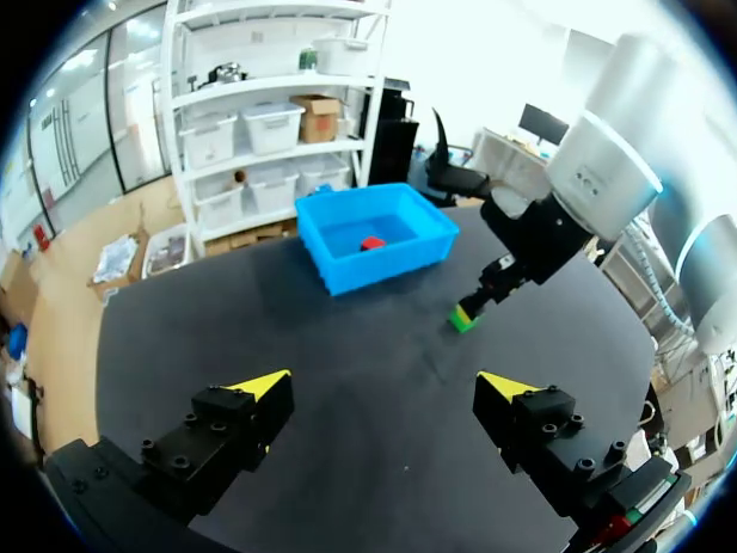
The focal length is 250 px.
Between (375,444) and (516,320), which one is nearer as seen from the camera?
(375,444)

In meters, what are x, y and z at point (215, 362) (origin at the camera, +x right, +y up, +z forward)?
(-0.193, -0.105, 0.260)

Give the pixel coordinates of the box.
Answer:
(376, 234)

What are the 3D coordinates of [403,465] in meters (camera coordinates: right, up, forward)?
(0.033, -0.199, 0.209)

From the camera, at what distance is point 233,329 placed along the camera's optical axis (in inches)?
11.66

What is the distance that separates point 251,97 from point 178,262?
3.578ft

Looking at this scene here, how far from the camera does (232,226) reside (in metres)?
1.345

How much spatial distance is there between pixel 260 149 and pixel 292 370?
1.203 metres

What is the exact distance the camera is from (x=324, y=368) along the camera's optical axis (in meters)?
0.281

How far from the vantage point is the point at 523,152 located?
190.1cm

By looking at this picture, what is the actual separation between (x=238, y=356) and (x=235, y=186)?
1260mm

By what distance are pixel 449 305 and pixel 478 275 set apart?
0.349 feet

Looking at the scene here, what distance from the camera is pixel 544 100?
192.0cm

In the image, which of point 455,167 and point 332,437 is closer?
point 332,437

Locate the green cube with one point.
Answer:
(465,319)

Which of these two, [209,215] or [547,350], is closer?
[547,350]

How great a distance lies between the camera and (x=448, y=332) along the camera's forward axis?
33.6 cm

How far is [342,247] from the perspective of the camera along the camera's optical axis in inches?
16.87

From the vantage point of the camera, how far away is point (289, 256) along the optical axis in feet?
1.327
